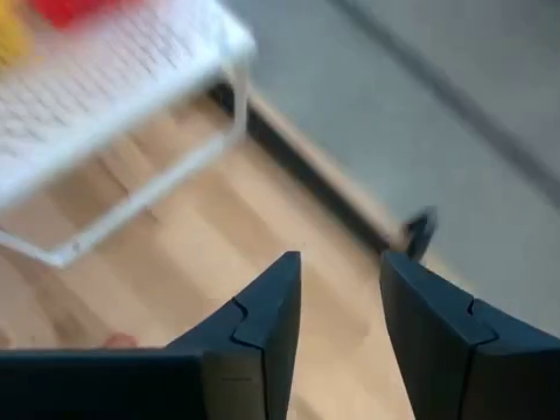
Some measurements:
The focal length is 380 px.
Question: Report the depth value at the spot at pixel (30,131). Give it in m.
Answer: 0.235

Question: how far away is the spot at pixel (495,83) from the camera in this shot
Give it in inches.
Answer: 64.9

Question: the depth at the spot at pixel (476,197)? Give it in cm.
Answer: 142.7

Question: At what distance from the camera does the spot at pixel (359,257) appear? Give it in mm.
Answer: 378

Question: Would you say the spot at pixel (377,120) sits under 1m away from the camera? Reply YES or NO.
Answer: NO

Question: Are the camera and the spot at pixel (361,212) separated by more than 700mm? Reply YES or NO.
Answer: NO

